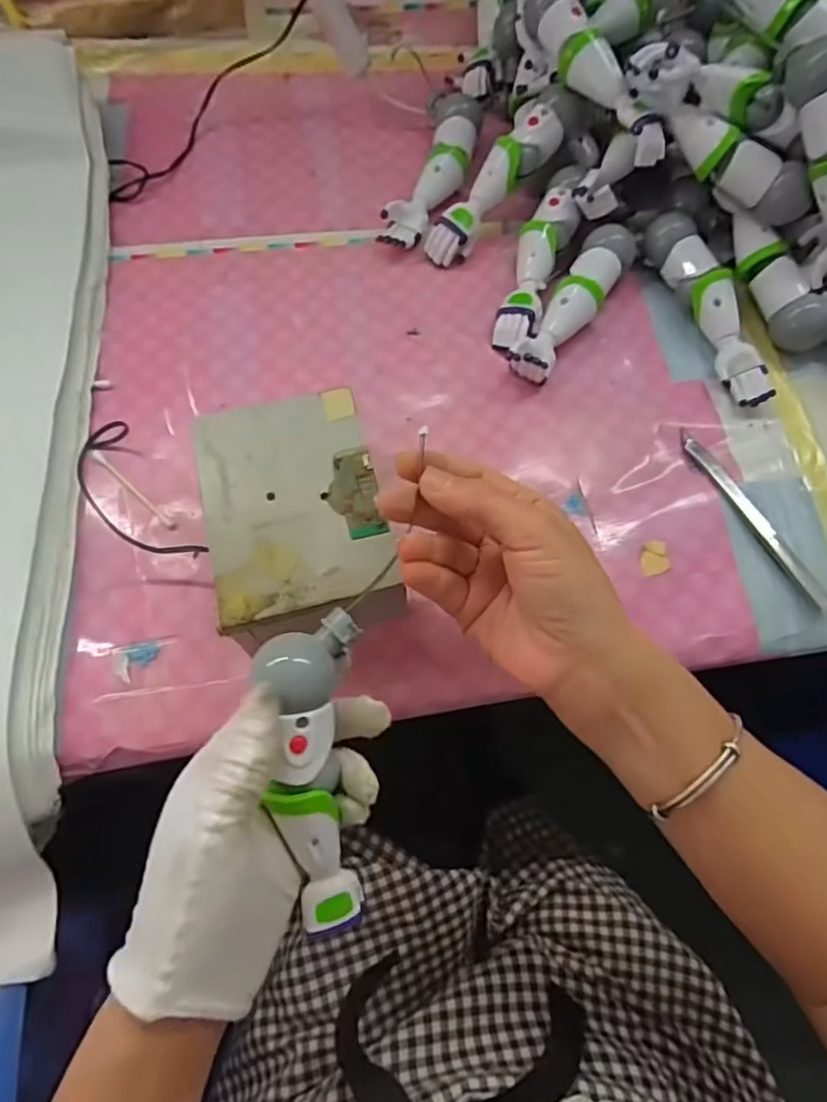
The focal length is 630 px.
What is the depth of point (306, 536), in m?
0.326
